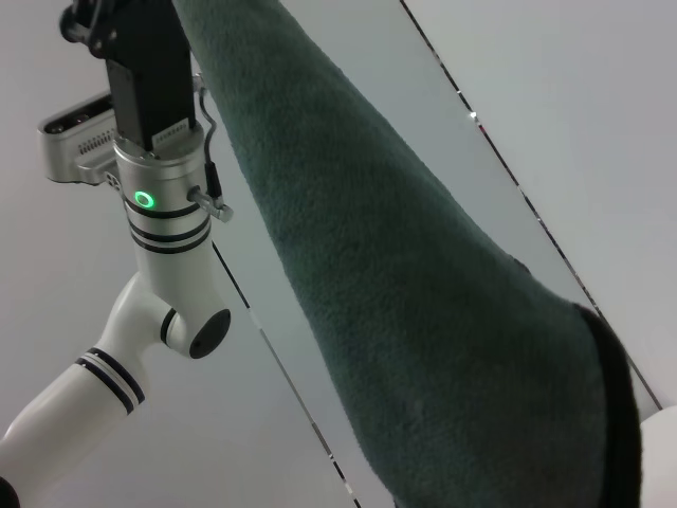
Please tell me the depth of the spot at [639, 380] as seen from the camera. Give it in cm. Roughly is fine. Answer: 84 cm
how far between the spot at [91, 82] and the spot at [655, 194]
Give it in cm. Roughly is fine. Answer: 68 cm
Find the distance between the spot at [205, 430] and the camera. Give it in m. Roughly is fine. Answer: 0.77 m
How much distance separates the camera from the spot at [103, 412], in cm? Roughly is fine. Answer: 50 cm
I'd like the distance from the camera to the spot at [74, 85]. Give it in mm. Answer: 806 mm
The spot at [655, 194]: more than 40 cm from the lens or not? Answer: Yes
